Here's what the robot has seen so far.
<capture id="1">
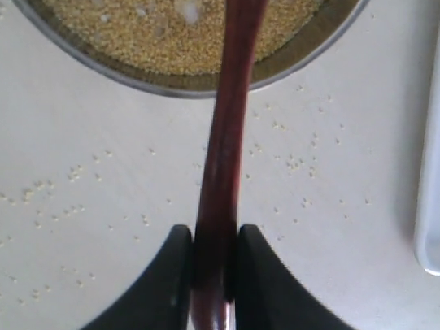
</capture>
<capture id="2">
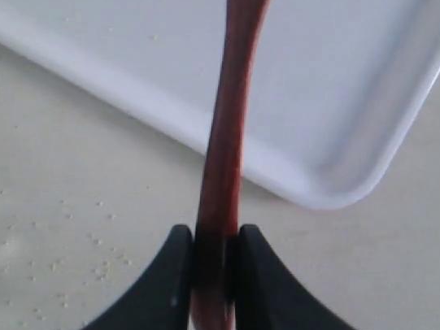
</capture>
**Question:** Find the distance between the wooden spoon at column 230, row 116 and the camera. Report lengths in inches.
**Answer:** 4.3 inches

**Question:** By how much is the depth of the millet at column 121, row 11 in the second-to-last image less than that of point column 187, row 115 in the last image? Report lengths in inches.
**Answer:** 2.7 inches

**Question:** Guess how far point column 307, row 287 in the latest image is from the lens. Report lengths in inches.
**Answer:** 8.3 inches

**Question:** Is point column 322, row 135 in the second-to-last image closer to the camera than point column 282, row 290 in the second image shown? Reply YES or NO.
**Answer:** NO

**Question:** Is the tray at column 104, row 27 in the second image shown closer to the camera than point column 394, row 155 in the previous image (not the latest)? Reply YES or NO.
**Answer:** YES

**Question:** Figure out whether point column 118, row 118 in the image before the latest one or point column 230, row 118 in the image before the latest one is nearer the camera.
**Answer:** point column 230, row 118 in the image before the latest one

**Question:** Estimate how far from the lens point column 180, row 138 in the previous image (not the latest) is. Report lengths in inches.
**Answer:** 8.5 inches

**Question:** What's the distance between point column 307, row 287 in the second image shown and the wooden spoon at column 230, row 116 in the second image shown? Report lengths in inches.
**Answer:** 5.3 inches

